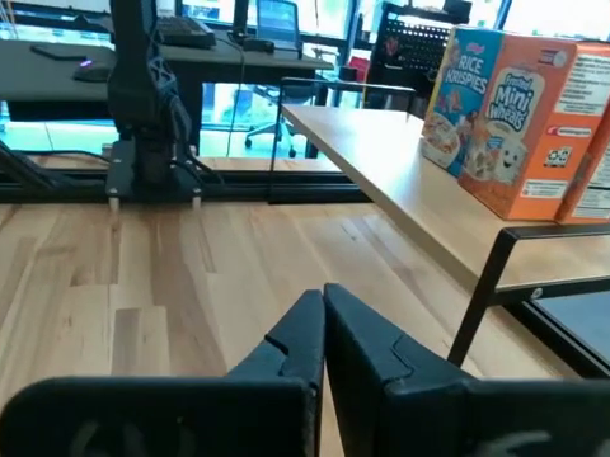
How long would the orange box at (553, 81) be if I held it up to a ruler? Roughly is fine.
about 123mm
